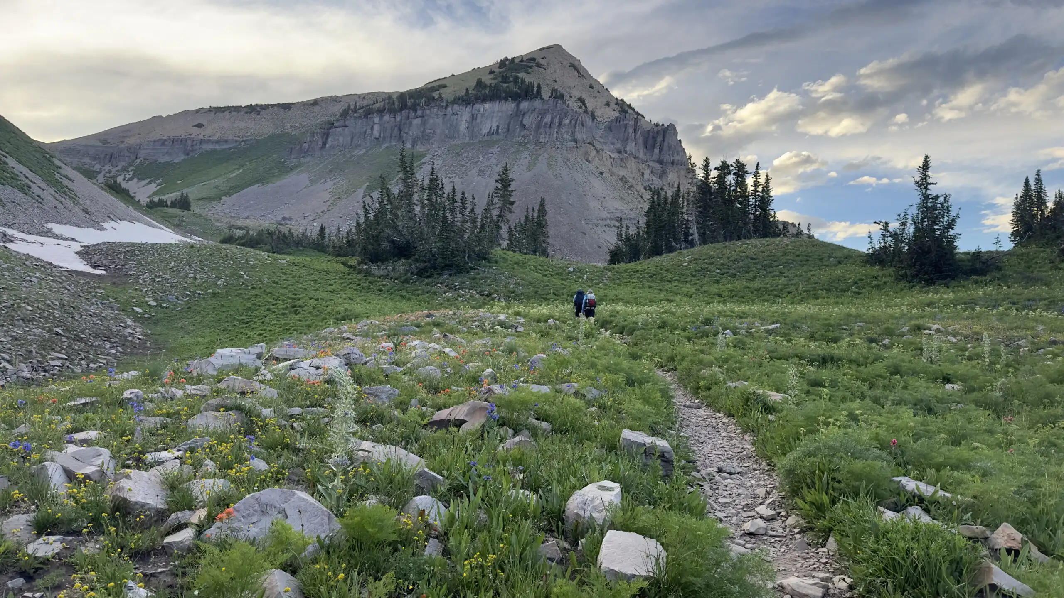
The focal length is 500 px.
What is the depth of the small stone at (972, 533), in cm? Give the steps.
Endpoints: (957, 530), (992, 533)
Actual size ≈ 36.0 cm
Size in pixels = √((992 − 957)² + (533 − 530)²) = 35 px
Depth = focal length × actual size ÷ size in pixels = 500 × 36.0 ÷ 35 = 514.3 cm
